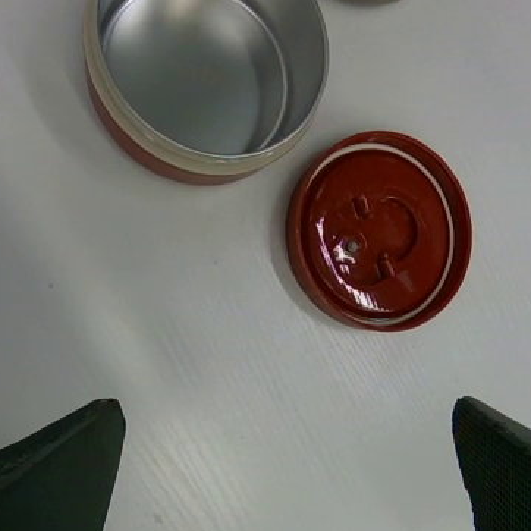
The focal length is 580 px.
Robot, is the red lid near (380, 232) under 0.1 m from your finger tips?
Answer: no
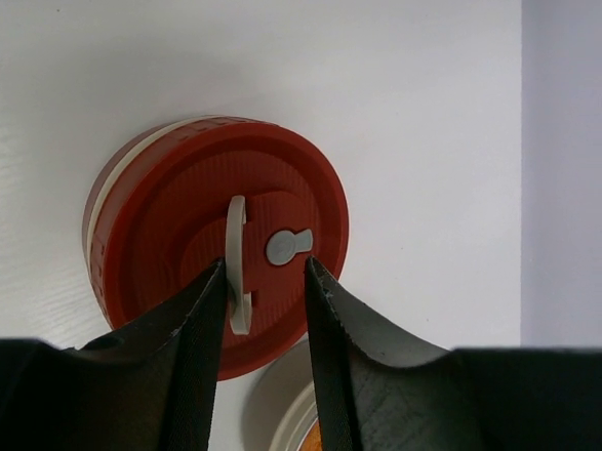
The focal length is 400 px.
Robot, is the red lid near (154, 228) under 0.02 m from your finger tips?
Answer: no
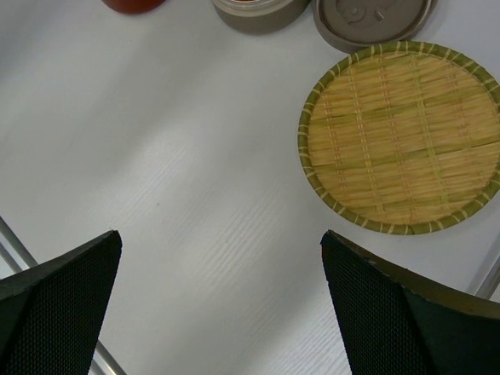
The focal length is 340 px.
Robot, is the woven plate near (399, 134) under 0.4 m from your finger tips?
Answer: yes
